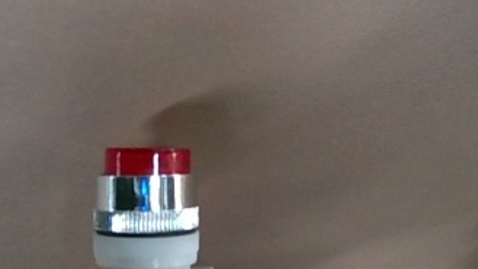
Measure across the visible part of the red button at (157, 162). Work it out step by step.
Actual size: about 2.1 cm
Edges: (105, 162), (189, 162)
Apparent size = 189 - 105 = 84 px
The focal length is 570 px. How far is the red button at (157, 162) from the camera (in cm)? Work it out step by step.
Distance = focal length * actual size / apparent size = 570 * 2.1 / 84 = 14.2 cm
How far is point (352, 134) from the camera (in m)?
0.167
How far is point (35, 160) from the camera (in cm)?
17.1
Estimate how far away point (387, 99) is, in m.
0.164
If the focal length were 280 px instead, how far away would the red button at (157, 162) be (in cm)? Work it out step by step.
Distance = focal length * actual size / apparent size = 280 * 2.1 / 84 = 7.0 cm
